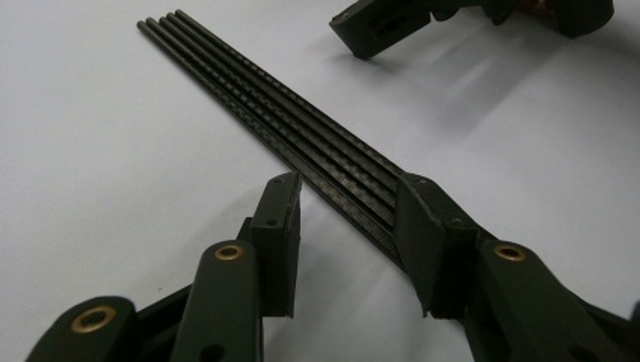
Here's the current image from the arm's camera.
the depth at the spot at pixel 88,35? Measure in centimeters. 15.7 centimeters.
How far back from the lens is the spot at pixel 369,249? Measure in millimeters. 113 millimeters.
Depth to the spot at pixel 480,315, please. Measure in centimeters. 6.7 centimeters.
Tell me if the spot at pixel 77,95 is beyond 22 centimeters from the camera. No.
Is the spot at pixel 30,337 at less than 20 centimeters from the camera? Yes.
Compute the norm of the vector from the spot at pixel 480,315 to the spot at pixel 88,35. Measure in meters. 0.197 meters.
